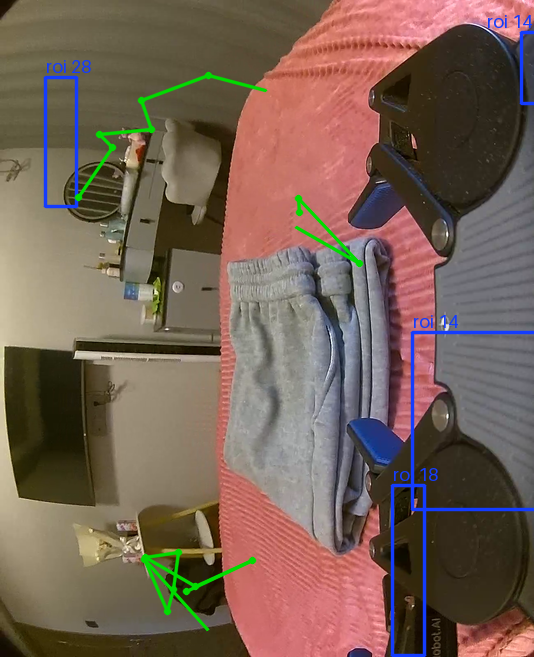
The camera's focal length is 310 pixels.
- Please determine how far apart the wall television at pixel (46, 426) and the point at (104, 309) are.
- 2.8 ft
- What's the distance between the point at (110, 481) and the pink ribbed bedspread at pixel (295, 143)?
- 7.1 ft
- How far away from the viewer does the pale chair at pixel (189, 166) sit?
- 4.5 ft
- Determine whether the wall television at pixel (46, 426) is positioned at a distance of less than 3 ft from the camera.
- no
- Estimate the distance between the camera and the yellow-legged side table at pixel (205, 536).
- 5.4 ft
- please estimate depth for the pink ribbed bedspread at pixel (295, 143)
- 1.5 ft
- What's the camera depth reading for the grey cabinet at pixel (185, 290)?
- 5.2 ft
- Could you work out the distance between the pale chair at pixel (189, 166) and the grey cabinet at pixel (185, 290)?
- 2.1 ft
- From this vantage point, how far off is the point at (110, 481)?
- 5.5 ft
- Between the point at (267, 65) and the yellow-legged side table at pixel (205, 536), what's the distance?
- 9.1 ft
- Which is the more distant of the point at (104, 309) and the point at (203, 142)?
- the point at (104, 309)
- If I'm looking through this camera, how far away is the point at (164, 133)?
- 5.4 ft
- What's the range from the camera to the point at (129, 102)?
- 4.3 ft
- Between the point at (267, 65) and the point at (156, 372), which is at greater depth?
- the point at (156, 372)
